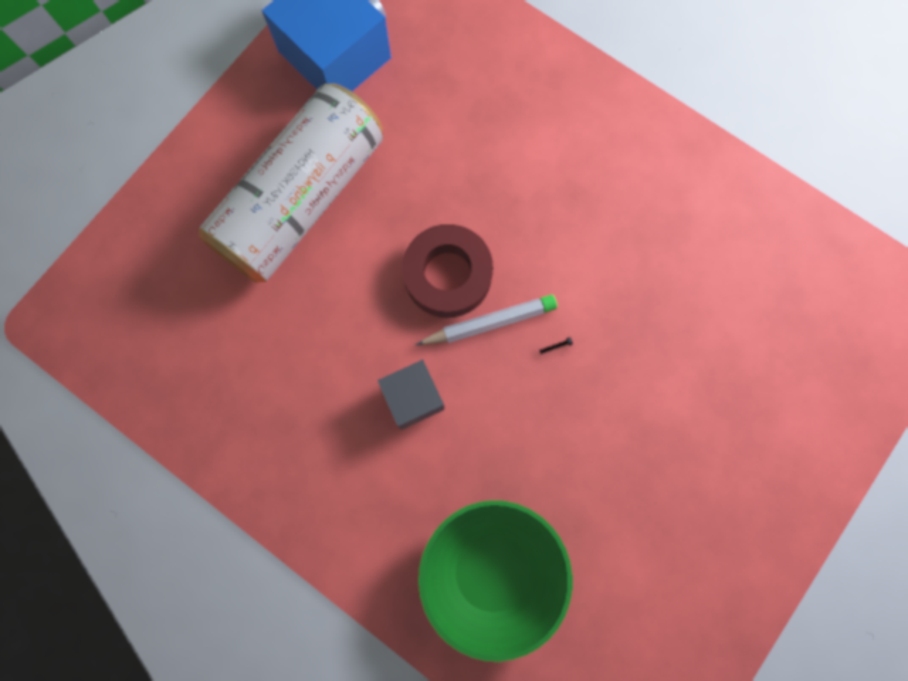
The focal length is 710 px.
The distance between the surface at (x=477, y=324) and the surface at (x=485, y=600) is 6.9 inches.
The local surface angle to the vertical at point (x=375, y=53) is 0 degrees.
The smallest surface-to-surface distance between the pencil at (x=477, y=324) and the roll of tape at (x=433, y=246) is 0.2 inches.
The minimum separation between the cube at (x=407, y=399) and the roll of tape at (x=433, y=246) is 1.4 inches.
